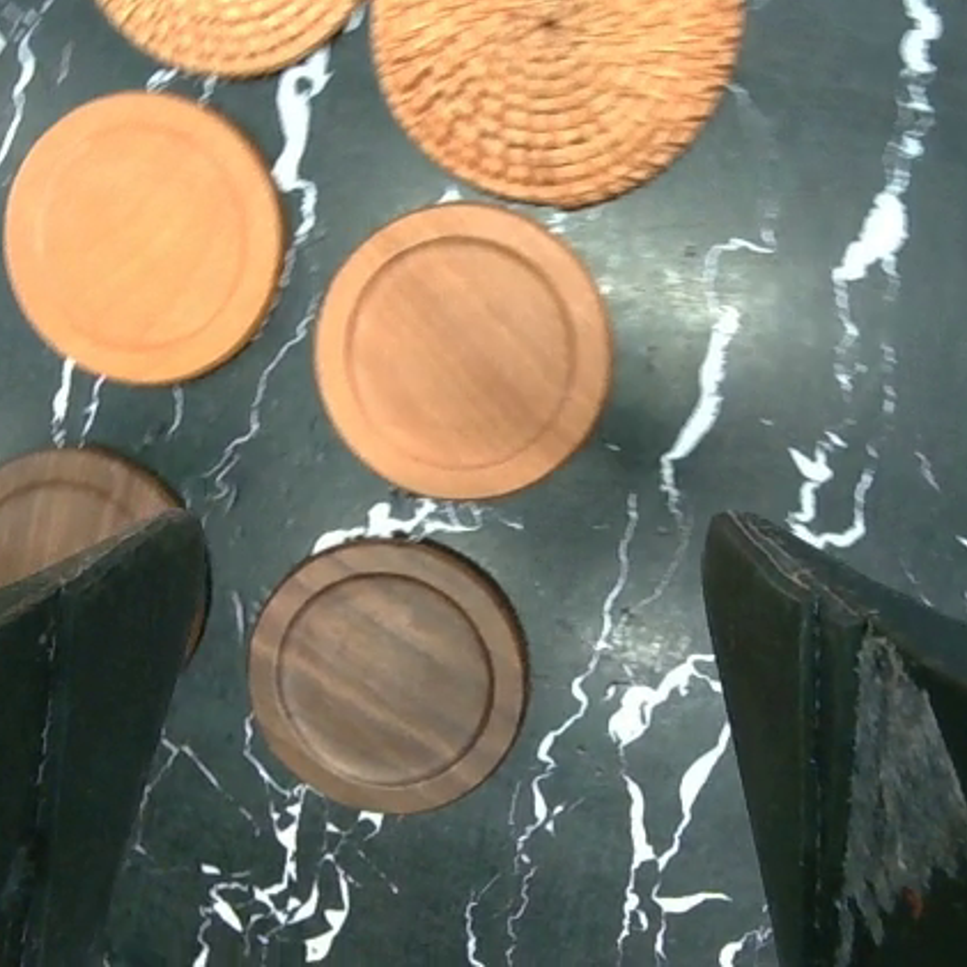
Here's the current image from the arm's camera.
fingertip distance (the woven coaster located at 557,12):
18 cm
